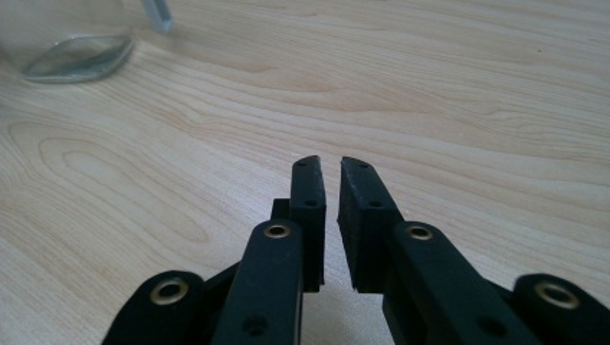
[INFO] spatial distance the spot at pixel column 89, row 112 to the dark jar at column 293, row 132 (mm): not in this picture
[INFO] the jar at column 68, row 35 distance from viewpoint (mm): 216
